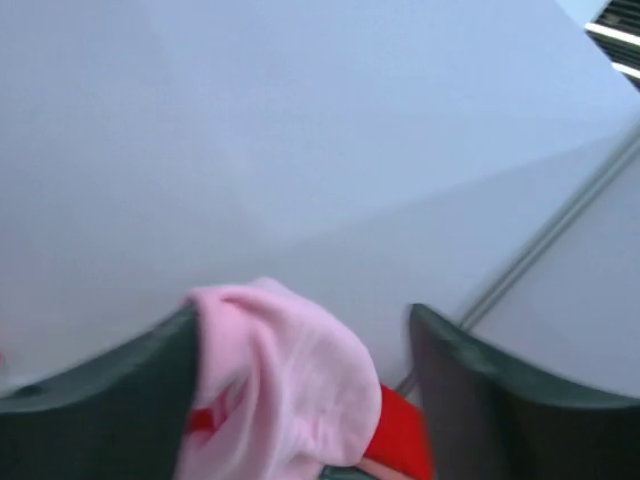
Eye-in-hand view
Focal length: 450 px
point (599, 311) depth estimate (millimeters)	843
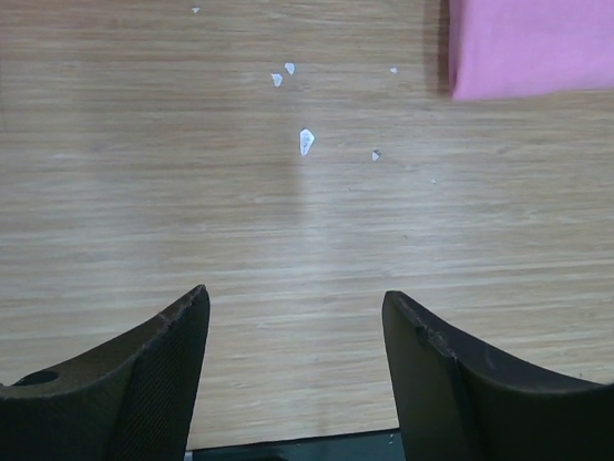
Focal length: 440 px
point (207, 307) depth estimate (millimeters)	149
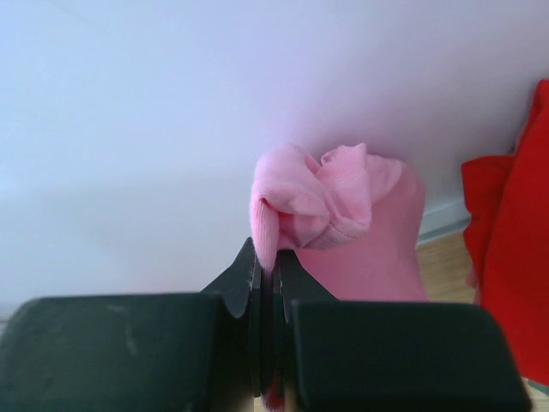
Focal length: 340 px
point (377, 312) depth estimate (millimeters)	34
